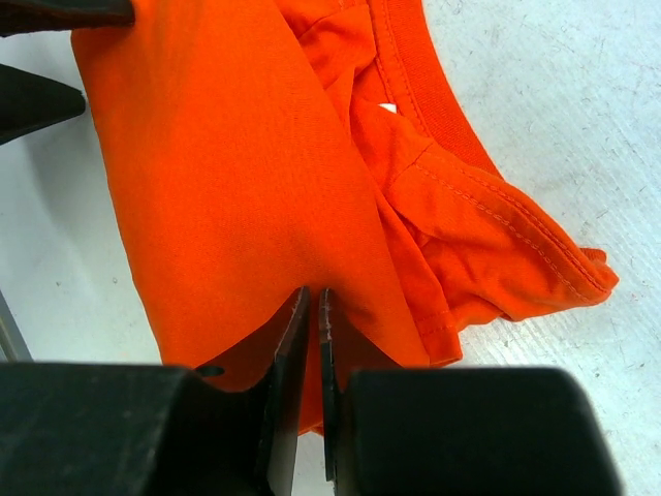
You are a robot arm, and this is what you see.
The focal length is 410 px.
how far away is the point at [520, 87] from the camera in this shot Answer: About 18.3 centimetres
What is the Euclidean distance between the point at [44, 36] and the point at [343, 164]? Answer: About 22.0 centimetres
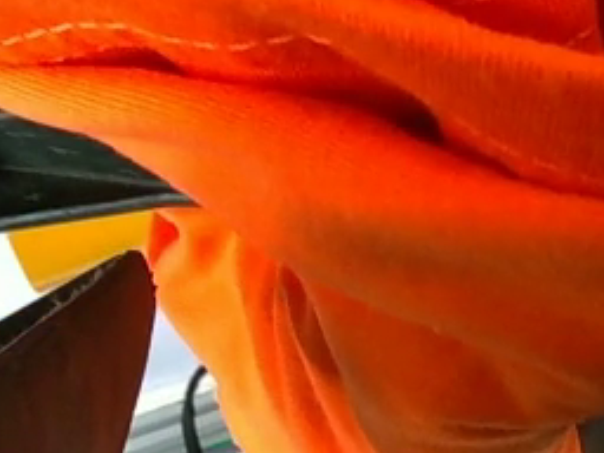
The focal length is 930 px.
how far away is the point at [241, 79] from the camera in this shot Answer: About 7.9 centimetres
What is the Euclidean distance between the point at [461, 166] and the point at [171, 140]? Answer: About 2.6 centimetres
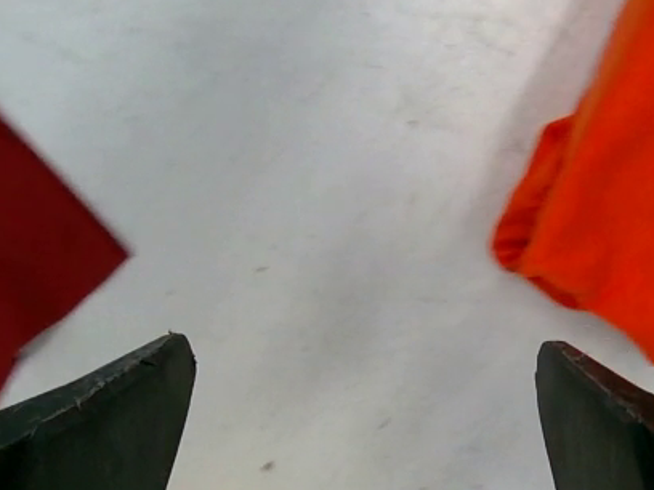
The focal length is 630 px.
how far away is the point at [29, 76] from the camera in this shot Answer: About 29.7 centimetres
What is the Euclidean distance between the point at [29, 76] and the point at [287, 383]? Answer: About 18.2 centimetres
